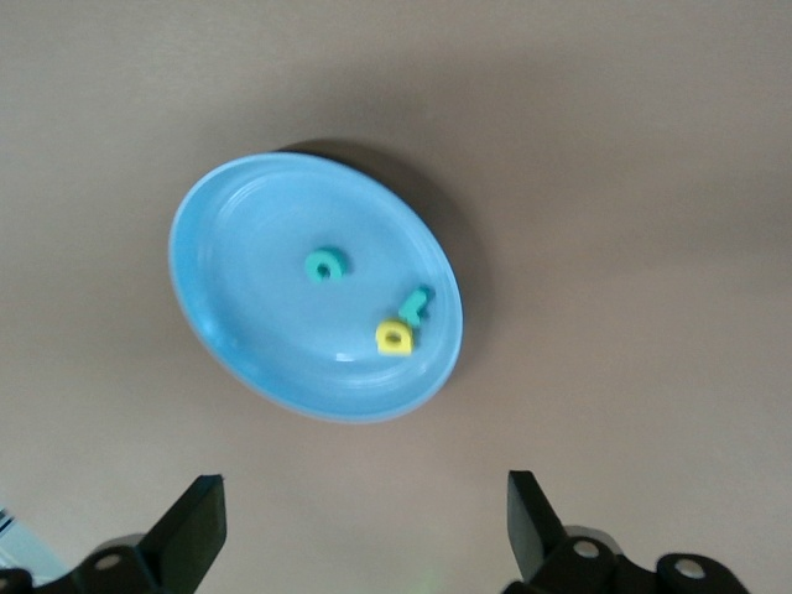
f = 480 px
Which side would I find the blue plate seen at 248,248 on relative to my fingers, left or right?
Left.

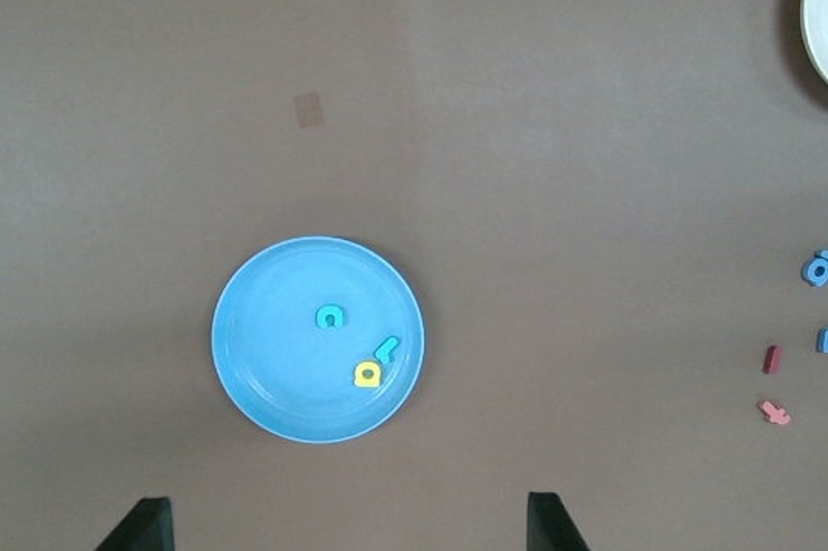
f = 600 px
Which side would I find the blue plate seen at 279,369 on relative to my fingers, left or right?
Left.

